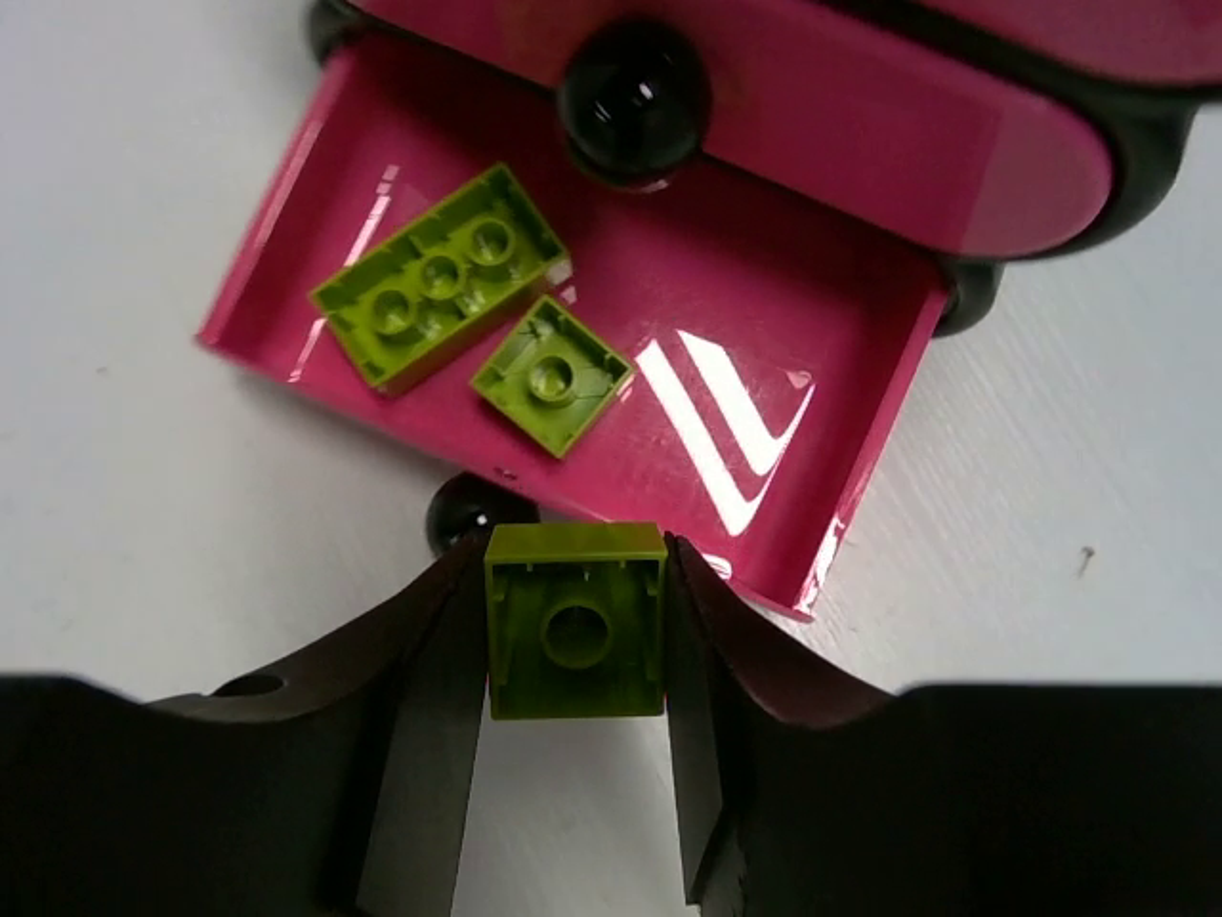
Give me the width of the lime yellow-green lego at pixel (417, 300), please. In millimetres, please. around 34 millimetres
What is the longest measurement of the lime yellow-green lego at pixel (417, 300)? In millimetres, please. around 64 millimetres
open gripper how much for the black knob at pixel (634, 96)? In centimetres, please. around 2.9 centimetres
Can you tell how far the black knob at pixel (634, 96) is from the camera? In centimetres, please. around 13.5 centimetres
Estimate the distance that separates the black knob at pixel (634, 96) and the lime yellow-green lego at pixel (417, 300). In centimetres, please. around 9.3 centimetres
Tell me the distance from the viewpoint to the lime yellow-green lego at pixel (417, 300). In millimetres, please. around 205 millimetres
